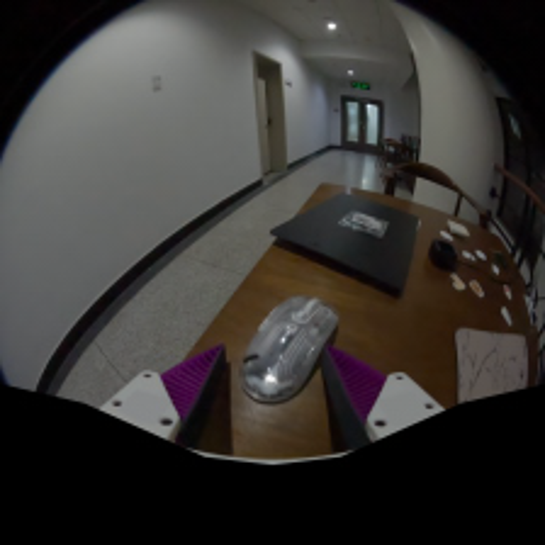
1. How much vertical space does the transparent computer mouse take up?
I'd say 2.8 centimeters.
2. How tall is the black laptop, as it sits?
Its top is 1.7 centimeters up.
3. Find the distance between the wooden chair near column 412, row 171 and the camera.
The depth is 95.5 centimeters.
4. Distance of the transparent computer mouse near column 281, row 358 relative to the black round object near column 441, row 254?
Around 31.5 centimeters, point to point.
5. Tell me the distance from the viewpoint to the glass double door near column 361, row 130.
The camera is 497.8 centimeters from the glass double door near column 361, row 130.
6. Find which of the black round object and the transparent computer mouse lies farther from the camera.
The black round object is further.
